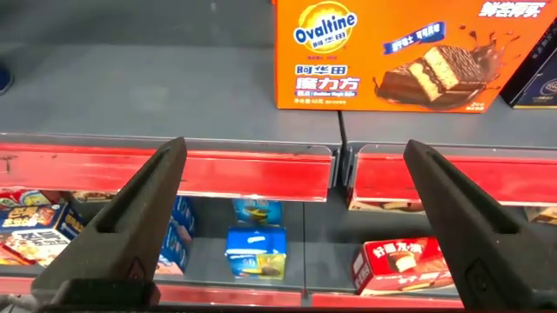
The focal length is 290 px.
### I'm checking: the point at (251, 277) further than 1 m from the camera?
no

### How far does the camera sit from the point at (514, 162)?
around 0.220 m

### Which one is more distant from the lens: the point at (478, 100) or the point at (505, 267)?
the point at (478, 100)

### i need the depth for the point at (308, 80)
around 0.228 m

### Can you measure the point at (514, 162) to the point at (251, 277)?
around 0.468 m

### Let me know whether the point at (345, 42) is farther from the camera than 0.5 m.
no

